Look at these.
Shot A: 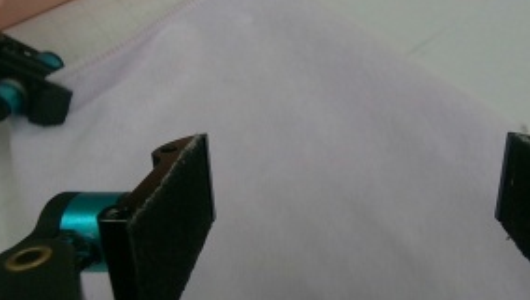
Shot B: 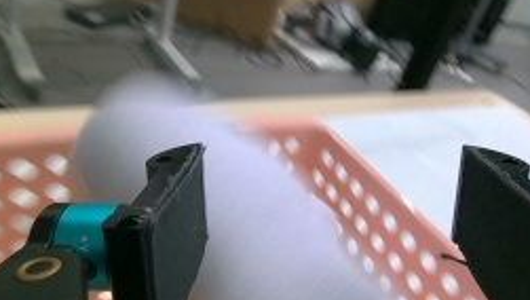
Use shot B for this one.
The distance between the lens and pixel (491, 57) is 139.1 inches.
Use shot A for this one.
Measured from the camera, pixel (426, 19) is 9.5 inches away.
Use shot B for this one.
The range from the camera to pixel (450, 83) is 113.0 inches.
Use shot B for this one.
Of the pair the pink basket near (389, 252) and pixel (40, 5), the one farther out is pixel (40, 5).
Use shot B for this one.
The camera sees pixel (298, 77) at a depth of 90.8 inches.
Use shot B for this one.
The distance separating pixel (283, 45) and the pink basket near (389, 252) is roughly 95.3 inches.
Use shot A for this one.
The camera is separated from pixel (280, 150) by 8.0 inches.
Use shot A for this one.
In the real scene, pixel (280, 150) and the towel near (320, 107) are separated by 1.3 inches, point to point.
